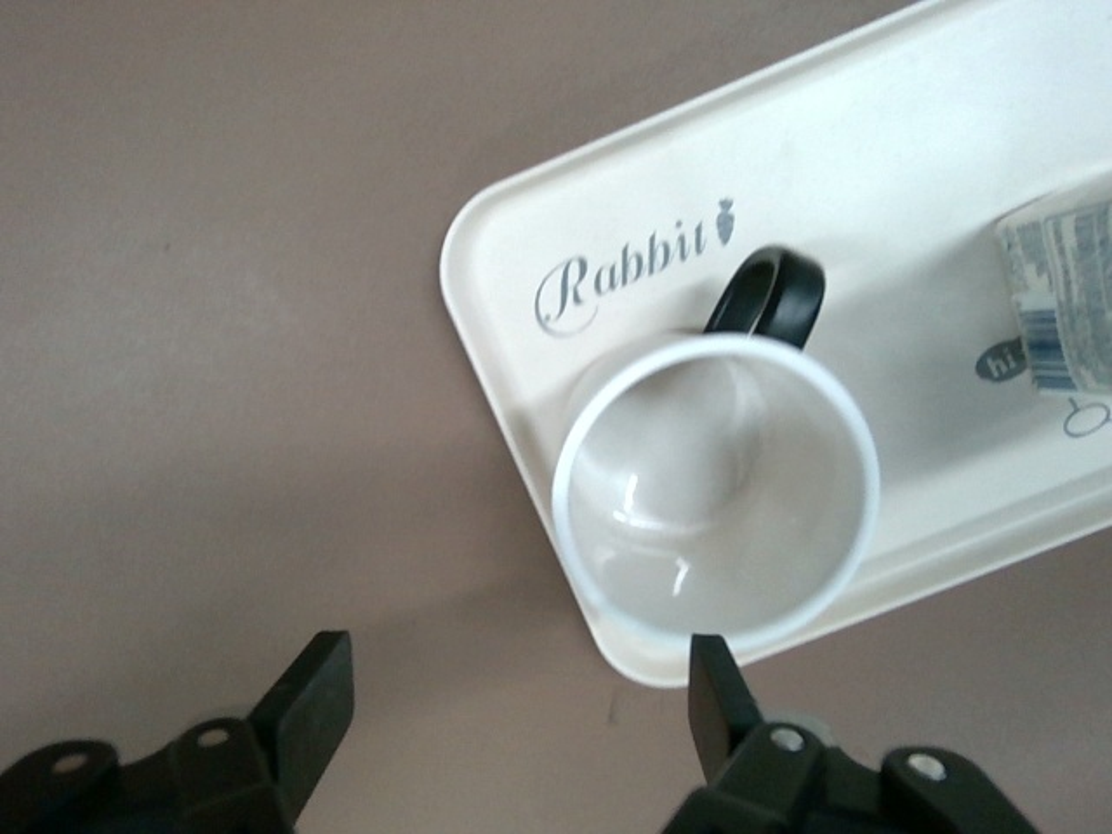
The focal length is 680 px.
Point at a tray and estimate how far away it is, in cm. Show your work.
Pixel: (874, 155)
Endpoints: (747, 79), (959, 581)
Size in the image = √((959 - 747)² + (581 - 79)²) = 545 px
Actual size ≈ 22.3 cm
Distance = focal length × actual size / size in the image = 680 × 22.3 / 545 = 27.8 cm
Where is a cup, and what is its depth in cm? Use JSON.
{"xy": [716, 478], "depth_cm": 27.9}
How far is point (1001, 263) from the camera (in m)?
0.266
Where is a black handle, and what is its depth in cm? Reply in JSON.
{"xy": [770, 299], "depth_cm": 19.8}
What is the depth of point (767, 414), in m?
0.273
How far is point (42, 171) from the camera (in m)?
0.257
